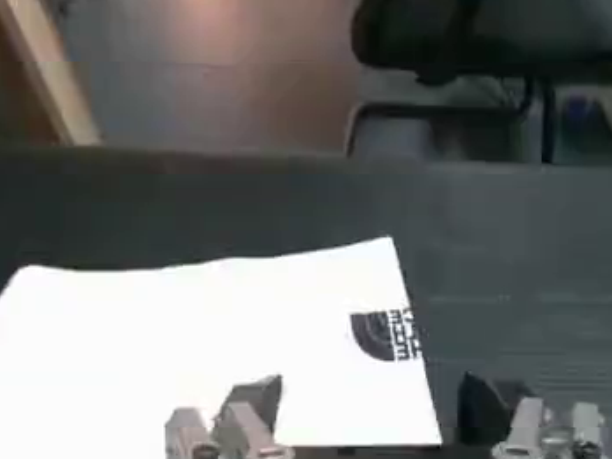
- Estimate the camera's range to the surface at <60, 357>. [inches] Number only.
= 9.7
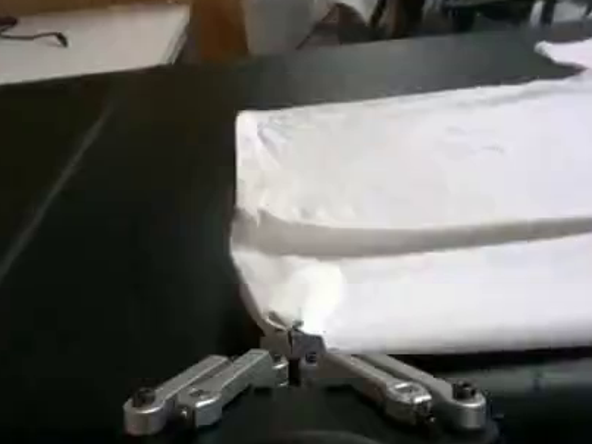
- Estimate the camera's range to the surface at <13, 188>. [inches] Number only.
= 17.6
